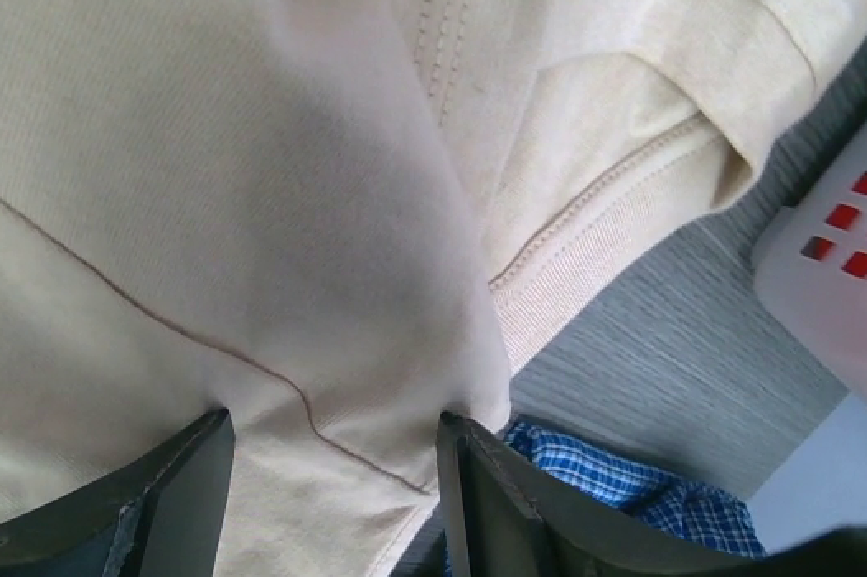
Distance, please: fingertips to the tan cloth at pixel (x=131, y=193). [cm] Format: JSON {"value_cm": 6.8}
